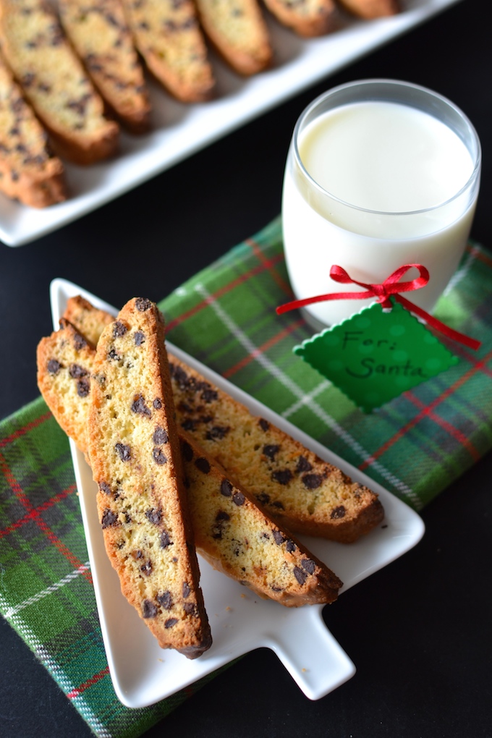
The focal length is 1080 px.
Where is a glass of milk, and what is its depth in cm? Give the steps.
Location: (377, 192)
Endpoints: (317, 328), (423, 88)
Size in pixels = sqrt((423 - 317)**2 + (328 - 88)**2) = 262 px
True size ~ 10.7 cm
Distance = focal length * true size / size in pixels = 1080 * 10.7 / 262 = 44.1 cm
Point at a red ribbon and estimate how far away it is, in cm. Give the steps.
Location: (384, 298)
Endpoints: (278, 307), (480, 342)
Size in pixels = sqrt((480 - 278)**2 + (342 - 307)**2) = 205 px
True size ~ 8.2 cm
Distance = focal length * true size / size in pixels = 1080 * 8.2 / 205 = 43.2 cm
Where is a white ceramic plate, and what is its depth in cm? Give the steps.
Location: (227, 595)
Endpoints: (82, 515), (354, 668)
Size in pixels = sqrt((354 - 82)**2 + (668 - 515)**2) = 312 px
True size ~ 11.7 cm
Distance = focal length * true size / size in pixels = 1080 * 11.7 / 312 = 40.5 cm
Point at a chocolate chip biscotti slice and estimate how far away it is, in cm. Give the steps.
Location: (144, 481)
Endpoints: (126, 304), (171, 647)
Size in pixels = sqrt((171 - 126)**2 + (647 - 304)**2) = 346 px
True size ~ 12.8 cm
Distance = focal length * true size / size in pixels = 1080 * 12.8 / 346 = 40.0 cm
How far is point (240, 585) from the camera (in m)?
0.41
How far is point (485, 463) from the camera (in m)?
0.47
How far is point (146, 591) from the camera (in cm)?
39.5
